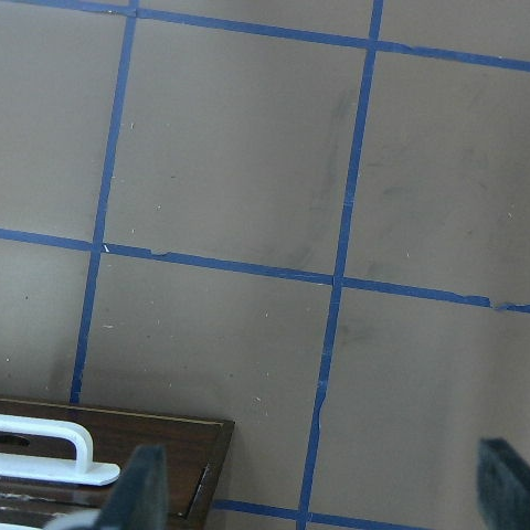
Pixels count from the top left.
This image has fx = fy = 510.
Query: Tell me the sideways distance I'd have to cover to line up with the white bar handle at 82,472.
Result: Left 14.7 centimeters
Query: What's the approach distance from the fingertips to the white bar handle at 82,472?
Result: 17.4 centimeters
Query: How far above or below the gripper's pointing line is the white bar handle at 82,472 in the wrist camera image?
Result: Down 10.0 centimeters
